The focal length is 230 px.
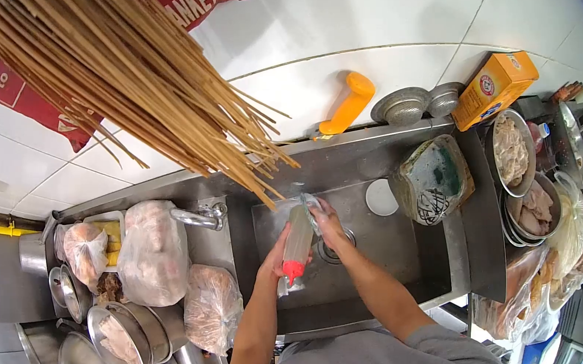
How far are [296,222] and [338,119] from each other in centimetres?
30.1

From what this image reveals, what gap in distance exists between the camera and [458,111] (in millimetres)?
318

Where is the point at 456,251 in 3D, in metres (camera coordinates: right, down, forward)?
(0.396, 0.165, 0.421)

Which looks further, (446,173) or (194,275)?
(194,275)

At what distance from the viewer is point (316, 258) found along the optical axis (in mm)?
665

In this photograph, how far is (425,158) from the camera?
0.412 meters

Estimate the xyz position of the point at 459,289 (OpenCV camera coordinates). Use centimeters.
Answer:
(40.6, 25.6, 39.1)

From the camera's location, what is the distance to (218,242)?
1.663 feet

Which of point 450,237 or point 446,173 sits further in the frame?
point 450,237

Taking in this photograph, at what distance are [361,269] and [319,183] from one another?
0.920 ft

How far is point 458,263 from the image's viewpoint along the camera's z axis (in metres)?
0.413

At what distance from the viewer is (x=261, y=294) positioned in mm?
456

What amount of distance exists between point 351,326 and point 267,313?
197mm

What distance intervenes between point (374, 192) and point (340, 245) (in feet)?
0.824

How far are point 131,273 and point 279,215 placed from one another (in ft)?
1.492

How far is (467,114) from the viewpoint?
0.295 m

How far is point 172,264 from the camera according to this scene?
15.91 inches

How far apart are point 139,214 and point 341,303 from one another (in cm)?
59.8

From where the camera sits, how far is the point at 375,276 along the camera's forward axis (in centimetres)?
39.8

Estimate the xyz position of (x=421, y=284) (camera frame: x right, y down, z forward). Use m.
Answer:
(0.403, 0.316, 0.570)

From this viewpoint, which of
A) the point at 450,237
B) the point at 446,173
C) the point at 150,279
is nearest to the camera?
the point at 150,279

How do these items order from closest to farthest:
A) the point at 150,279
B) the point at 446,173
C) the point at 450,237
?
1. the point at 150,279
2. the point at 446,173
3. the point at 450,237
